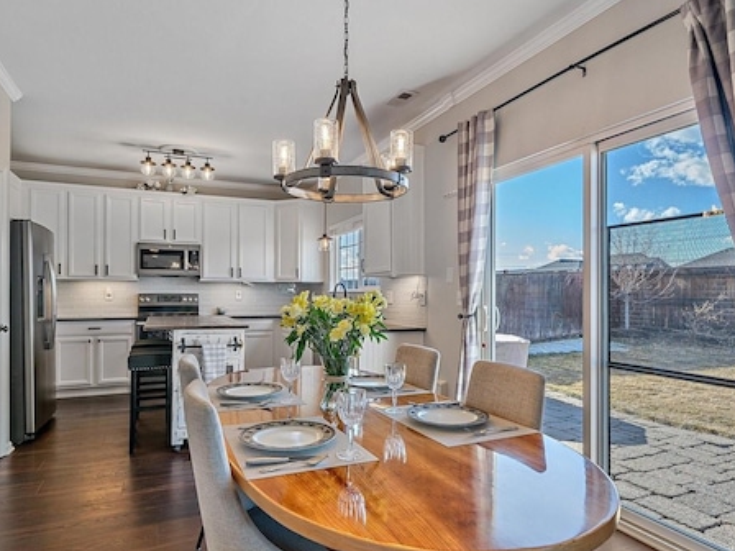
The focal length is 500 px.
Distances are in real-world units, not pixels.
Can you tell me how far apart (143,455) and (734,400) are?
11.7ft

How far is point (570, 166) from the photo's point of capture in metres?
2.95

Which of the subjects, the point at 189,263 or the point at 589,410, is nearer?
the point at 589,410

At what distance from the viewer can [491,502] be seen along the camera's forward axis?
43.2 inches

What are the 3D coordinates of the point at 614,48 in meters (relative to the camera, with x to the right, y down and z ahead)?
(1.24, -1.14, 2.60)

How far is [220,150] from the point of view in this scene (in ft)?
17.6

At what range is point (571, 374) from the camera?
2.90m

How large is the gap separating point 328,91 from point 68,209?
11.6 feet

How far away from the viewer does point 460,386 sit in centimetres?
354

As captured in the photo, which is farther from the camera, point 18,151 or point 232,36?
point 18,151

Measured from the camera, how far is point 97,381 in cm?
549

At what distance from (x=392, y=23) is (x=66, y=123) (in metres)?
3.28

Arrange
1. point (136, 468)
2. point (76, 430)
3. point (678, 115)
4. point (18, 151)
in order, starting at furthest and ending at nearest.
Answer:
point (18, 151) → point (76, 430) → point (136, 468) → point (678, 115)

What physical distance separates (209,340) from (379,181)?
2032 mm

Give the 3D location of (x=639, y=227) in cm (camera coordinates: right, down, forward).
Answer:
(135, -24, 253)

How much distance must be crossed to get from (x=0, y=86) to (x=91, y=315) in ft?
9.93

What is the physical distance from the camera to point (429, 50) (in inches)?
128

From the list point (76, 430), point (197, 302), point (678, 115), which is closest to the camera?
point (678, 115)

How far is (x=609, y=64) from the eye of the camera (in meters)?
2.62

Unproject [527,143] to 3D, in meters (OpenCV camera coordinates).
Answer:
(0.99, -0.82, 3.17)

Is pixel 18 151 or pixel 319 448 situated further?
pixel 18 151

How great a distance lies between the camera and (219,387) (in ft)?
7.30

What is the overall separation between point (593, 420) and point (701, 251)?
1027 mm
